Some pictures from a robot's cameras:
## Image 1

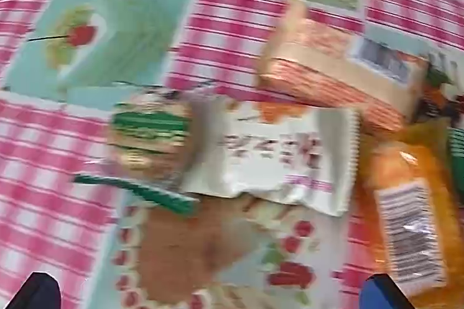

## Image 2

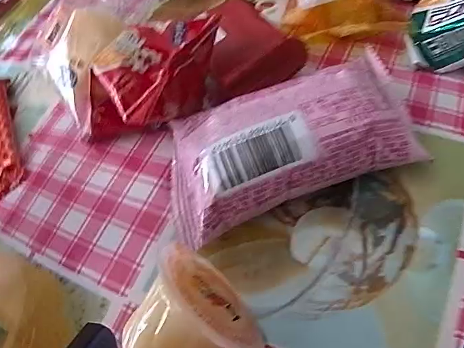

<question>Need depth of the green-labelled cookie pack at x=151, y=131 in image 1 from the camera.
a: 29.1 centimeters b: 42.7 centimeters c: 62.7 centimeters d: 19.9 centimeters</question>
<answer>d</answer>
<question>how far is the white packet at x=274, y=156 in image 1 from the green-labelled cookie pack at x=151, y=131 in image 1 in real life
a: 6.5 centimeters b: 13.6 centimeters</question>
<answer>a</answer>
